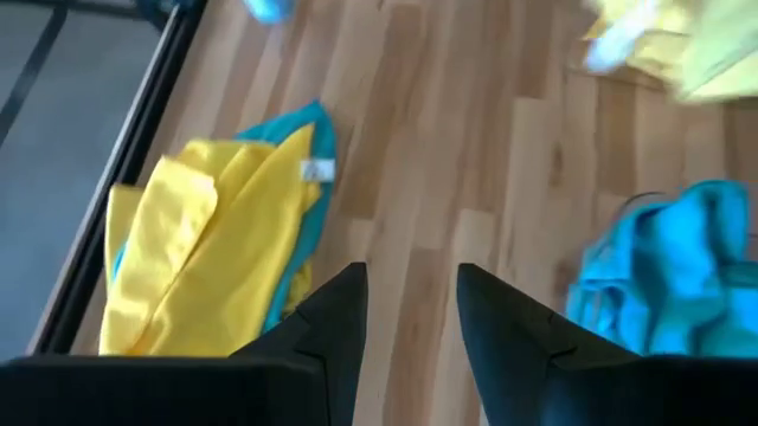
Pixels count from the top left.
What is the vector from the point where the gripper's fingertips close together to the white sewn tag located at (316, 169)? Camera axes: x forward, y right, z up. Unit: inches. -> (10.9, -3.0, 2.6)
